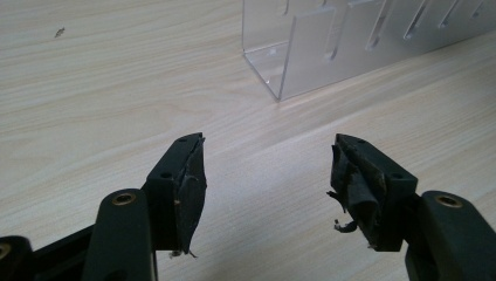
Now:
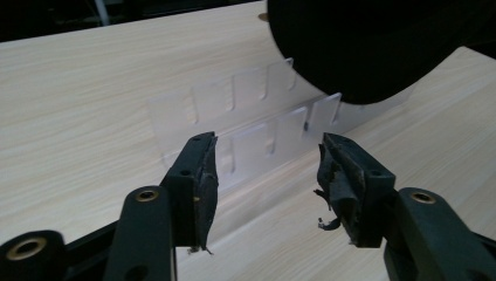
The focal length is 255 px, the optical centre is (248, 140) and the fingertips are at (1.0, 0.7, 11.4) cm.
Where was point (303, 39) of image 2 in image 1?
out of view
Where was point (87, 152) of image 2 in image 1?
[164, 44]
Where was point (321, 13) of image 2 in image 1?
out of view
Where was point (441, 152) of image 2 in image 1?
out of view
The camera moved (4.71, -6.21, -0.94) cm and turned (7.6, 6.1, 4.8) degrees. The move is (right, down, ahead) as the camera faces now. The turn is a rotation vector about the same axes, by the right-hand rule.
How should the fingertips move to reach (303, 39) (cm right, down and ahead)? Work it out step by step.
Match in image 1: out of view, so can't triangulate
Estimated depth ~ 23.4 cm
Right of the camera = (x - centre x) * depth / focal length = (303 - 248) * 23.4 / 255 = 5.0 cm
Down from the camera = (y - centre y) * depth / focal length = (39 - 140) * 23.4 / 255 = -9.3 cm
From the fingertips = (right, down, depth) - fingertips = (5.0, -9.3, 23.4) - (1.0, 0.7, 11.4) = (4.0, -10.0, 12.0) cm
If I closed now, would that point be between the fingertips? no
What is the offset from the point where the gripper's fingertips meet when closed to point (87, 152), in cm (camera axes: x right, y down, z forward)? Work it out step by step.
Match in image 1: (164, 44)
Lens distortion: small
With the camera's turn undone = (164, 44) rotated by (-7.6, -6.1, -4.8) degrees = (130, 86)
Parallax in y = 86 - 152 = -66 px
Pixels from centre = 86 - 140 = -54 px
Depth = (focal length * move down - pixels from centre * move ahead) / parallax = (255 * (-6.21) - (-54) * (-0.94)) / (-66) = (-1583.55 - 50.76) / (-66) = -1634.31 / (-66) = 24.8 cm
Right of the camera ~ -15.9 cm
Down from the camera ~ 1.2 cm
From the fingertips = (right, down, depth) - fingertips = (-15.9, 1.2, 24.8) - (1.0, 0.7, 11.4) = (-16.9, 0.5, 13.4) cm
If I closed now, would that point be between the fingertips? no
